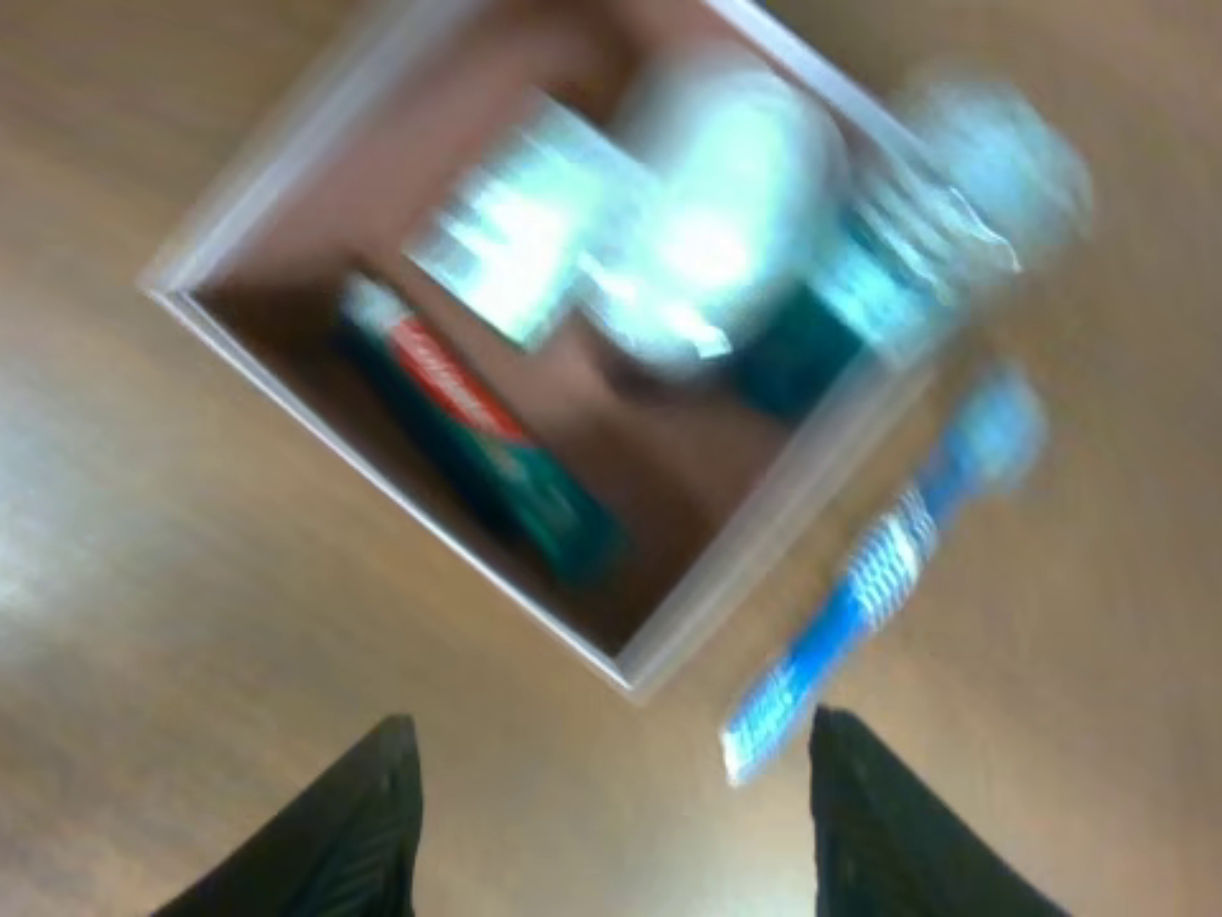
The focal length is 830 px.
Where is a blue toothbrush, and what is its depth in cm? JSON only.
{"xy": [991, 444], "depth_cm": 34.3}
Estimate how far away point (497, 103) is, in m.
0.332
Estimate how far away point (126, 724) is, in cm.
33.4
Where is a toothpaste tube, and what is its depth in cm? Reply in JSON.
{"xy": [505, 472], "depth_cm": 32.4}
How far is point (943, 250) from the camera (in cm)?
19.1
